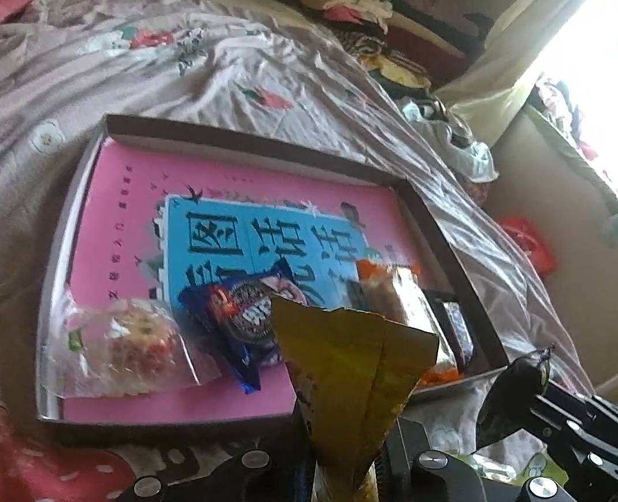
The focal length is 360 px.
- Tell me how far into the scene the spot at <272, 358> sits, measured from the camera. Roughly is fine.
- 0.17 m
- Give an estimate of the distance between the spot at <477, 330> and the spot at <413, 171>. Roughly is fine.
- 0.28 m
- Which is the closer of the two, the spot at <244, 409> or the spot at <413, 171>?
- the spot at <244, 409>
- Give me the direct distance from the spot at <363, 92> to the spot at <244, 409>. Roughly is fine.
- 0.67 m
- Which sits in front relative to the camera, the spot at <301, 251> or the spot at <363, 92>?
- the spot at <301, 251>
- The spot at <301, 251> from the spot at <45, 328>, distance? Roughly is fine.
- 0.18 m
